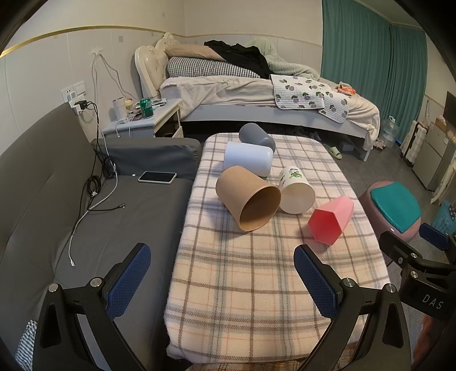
To grasp the brown paper cup seen at (244, 197), the gripper must open about 0.07 meters.
The physical length of the brown paper cup seen at (244, 197) comes to roughly 0.12 meters.
Comparing how far the brown paper cup seen at (244, 197) and the phone seen at (149, 177) are from the camera, the nearer is the brown paper cup.
